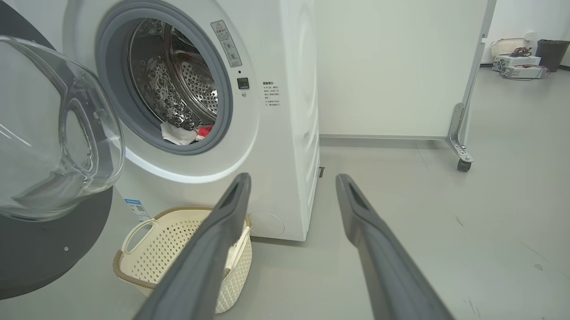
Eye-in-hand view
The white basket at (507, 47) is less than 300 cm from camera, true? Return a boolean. true
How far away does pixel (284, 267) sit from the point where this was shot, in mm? 508 mm.
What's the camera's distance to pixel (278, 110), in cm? Estimated at 37.4 cm.
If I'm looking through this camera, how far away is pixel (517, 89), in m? I'd say 1.384 m.
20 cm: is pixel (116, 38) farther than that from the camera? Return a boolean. true
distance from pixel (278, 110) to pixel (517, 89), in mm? About 1902 mm, straight-line.
